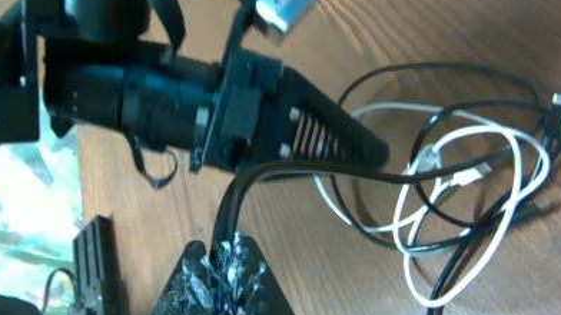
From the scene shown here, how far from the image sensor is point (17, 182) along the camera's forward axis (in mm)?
981

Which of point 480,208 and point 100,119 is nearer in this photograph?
point 100,119

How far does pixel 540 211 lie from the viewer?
1.045 ft

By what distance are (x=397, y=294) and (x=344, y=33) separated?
26.0 cm

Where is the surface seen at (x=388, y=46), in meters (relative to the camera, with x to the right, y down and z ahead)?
(0.098, -0.104, 0.443)

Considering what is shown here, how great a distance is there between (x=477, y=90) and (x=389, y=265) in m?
0.147

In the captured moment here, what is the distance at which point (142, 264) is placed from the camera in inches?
21.17

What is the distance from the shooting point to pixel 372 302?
14.16 inches

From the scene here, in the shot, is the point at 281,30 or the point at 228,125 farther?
the point at 281,30

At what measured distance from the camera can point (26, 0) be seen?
20.6cm

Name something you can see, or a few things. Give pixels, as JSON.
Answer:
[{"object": "white cable", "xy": [500, 236]}, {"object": "black cable", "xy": [236, 201]}]

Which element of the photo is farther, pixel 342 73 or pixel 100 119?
pixel 342 73

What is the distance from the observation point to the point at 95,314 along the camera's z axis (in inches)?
20.17

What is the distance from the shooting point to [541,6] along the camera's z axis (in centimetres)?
36.9

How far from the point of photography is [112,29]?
8.83 inches

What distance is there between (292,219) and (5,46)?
0.929 ft

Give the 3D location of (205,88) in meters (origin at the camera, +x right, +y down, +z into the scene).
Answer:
(-0.041, -0.038, 0.247)
